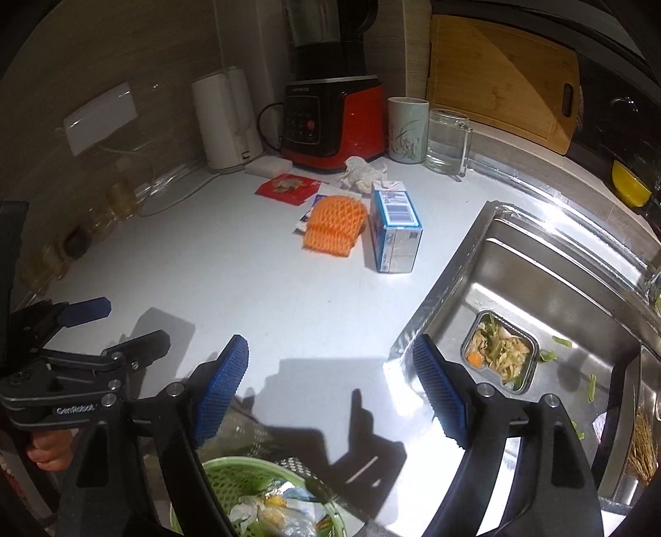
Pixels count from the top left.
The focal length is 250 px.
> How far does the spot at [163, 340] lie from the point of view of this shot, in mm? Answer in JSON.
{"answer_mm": 137}
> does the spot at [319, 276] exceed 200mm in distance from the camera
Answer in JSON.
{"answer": true}
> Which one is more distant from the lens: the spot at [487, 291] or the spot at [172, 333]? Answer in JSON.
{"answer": "spot at [487, 291]"}
